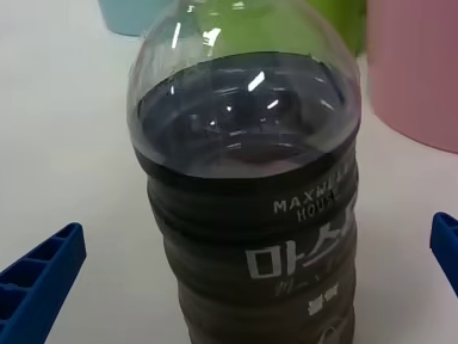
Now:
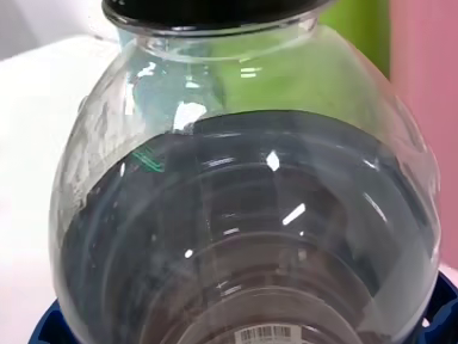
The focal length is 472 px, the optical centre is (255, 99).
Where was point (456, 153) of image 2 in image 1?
[435, 6]
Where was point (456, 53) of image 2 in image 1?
out of view
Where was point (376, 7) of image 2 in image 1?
out of view
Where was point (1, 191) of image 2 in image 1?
out of view
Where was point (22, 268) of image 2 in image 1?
out of view
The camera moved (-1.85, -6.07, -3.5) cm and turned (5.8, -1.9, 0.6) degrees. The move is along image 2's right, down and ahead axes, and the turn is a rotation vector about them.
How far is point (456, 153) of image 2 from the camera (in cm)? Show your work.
In image 1: (435, 6)
Lens distortion: small
Without the rotation = (435, 6) rotated by (-5.8, 1.9, -0.6) degrees = (450, 52)
Parallax in y = 52 - 153 = -101 px
Pixels from centre = 52 - 99 = -47 px
Depth = (focal length · move down - pixels from centre · move ahead) / parallax = (472 · (-6.07) - (-47) · (-3.5)) / (-101) = (-2865.04 - 164.5) / (-101) = -3029.54 / (-101) = 30.0 cm
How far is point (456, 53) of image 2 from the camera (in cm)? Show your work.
In image 1: out of view, so can't triangulate
Depth ≈ 26.6 cm
